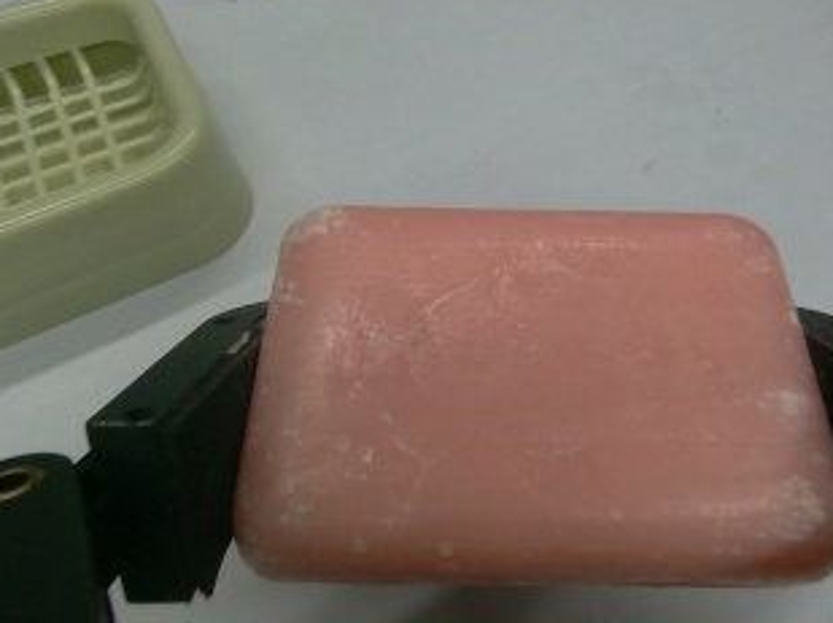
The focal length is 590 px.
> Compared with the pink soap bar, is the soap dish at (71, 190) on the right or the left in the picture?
left
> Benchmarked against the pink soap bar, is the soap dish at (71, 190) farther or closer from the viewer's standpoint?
farther
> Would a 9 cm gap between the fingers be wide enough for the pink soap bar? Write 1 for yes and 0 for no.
1
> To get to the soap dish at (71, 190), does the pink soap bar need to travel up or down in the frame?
up
